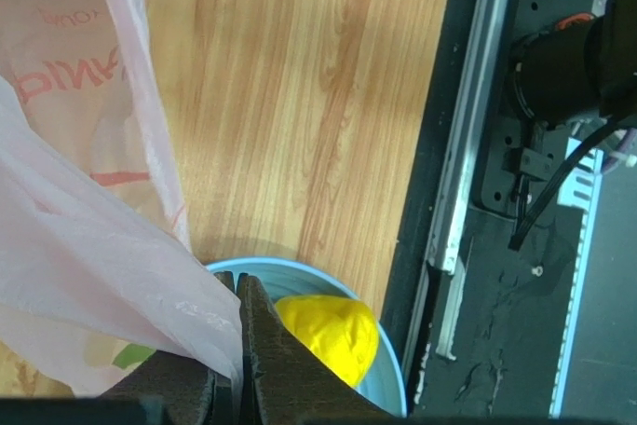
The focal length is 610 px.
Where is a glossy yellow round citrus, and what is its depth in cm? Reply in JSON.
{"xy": [328, 320], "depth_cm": 31.2}
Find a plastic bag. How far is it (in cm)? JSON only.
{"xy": [55, 253], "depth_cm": 11.6}
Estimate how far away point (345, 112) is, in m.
0.38
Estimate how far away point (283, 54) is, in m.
0.37
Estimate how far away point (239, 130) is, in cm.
35.6
